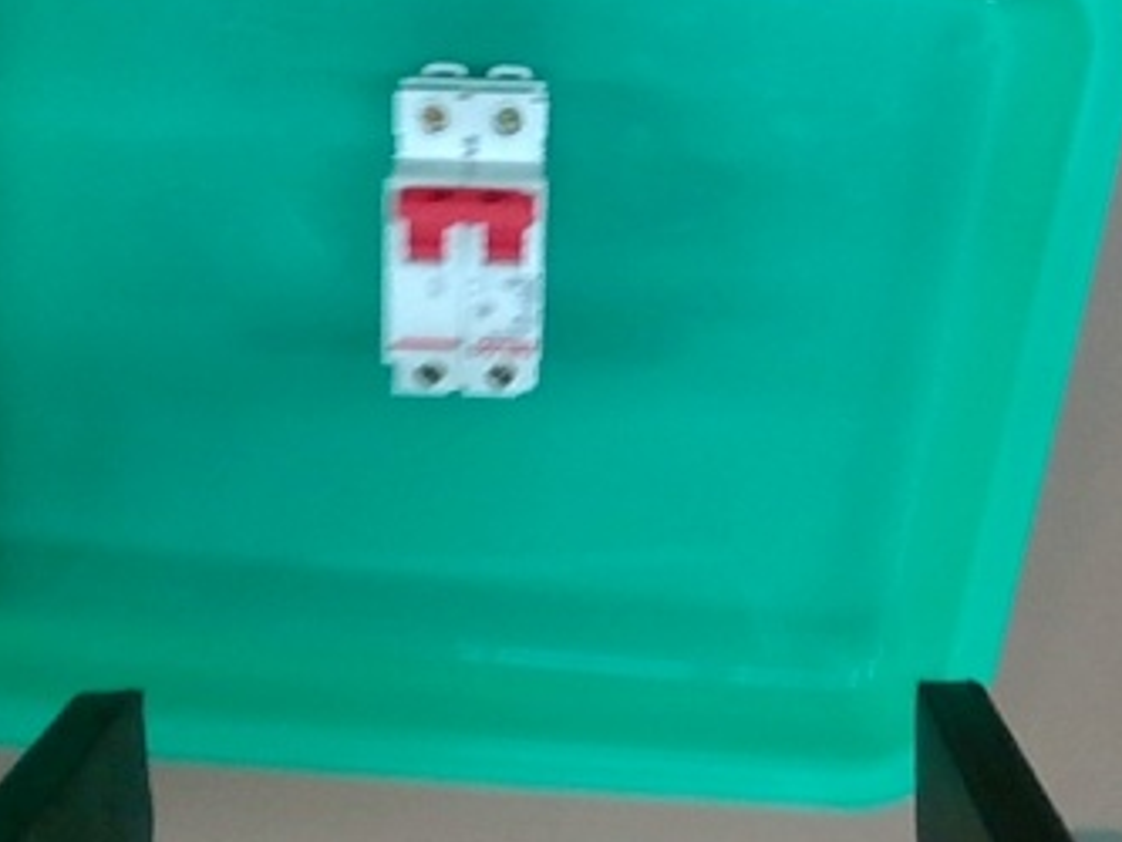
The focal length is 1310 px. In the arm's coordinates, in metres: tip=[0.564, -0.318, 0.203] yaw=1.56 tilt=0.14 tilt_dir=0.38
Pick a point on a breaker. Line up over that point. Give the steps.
Breaker: pixel (470, 136)
Going straight down, the gripper lands at: (530, 347)
Offset right in the picture ≈ -0.012 m
Offset up in the picture ≈ 0.046 m
Picture right, in the arm's axes = (cos(yaw), sin(yaw)) = (cos(1.56), sin(1.56)) = (0.011, 1.000)
Picture up, in the arm's axes = (-sin(yaw), cos(yaw)) = (-1.000, 0.011)
Move = offset right × picture right + offset up × picture up = -0.012 × (0.011, 1.000) + 0.046 × (-1.000, 0.011) = (-0.046, -0.011) m
Goal = tip + move = (0.564, -0.318) + (-0.046, -0.011) = (0.518, -0.329) m
Length of the move = √((-0.046)² + (-0.011)²) = 0.047 m
Lined up before moving (within 0.02 m)? 0.047 ≥ 0.02, so no
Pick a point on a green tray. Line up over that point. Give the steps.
Green tray: pixel (112, 11)
Going straight down, the gripper lands at: (530, 347)
Offset right in the picture ≈ -0.106 m
Offset up in the picture ≈ 0.073 m
Picture right, in the arm's axes = (cos(yaw), sin(yaw)) = (cos(1.56), sin(1.56)) = (0.011, 1.000)
Picture up, in the arm's axes = (-sin(yaw), cos(yaw)) = (-1.000, 0.011)
Move = offset right × picture right + offset up × picture up = -0.106 × (0.011, 1.000) + 0.073 × (-1.000, 0.011) = (-0.074, -0.105) m
Goal = tip + move = (0.564, -0.318) + (-0.074, -0.105) = (0.490, -0.423) m
Length of the move = √((-0.074)² + (-0.105)²) = 0.128 m
Lined up before moving (within 0.02 m)? 0.128 ≥ 0.02, so no
